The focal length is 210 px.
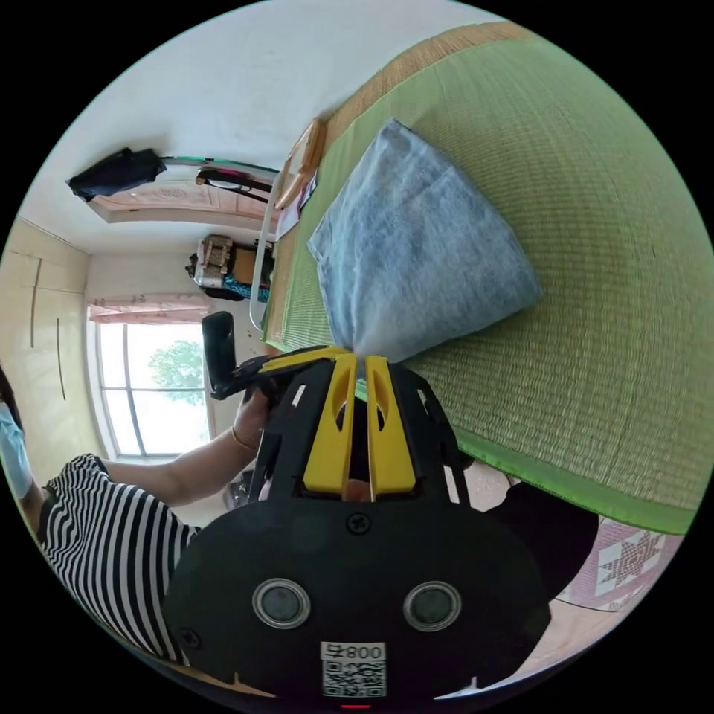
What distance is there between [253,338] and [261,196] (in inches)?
116.11

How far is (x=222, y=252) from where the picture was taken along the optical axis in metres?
2.44

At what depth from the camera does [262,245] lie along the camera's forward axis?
119.3 cm

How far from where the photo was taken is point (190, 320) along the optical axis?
123.89 inches

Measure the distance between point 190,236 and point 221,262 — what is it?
751mm

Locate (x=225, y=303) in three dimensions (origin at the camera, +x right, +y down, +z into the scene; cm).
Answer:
(-256.2, -114.5, 341.7)

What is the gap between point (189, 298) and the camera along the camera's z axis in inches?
118.54

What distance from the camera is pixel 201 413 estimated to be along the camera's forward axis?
3816 mm

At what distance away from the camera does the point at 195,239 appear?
2.31 meters

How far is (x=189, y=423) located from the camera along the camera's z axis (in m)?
3.70

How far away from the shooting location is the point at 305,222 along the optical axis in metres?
0.82

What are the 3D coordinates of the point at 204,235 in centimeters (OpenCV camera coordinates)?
(-232.4, -190.7, 226.6)

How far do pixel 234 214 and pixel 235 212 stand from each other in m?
0.09

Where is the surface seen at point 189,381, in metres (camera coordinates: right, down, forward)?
(-3.612, 0.372, 3.548)

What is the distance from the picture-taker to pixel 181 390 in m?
3.51

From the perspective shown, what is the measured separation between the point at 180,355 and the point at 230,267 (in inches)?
87.02
